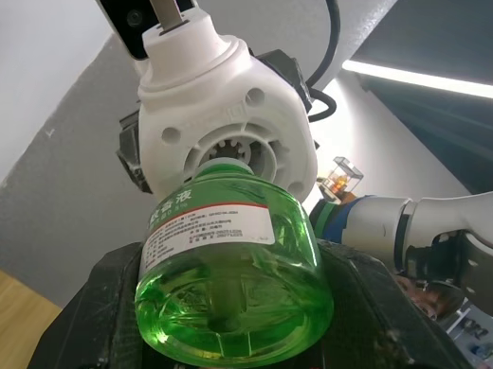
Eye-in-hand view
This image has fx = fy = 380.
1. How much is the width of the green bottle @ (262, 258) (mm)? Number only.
39
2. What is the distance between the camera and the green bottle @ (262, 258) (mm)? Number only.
70
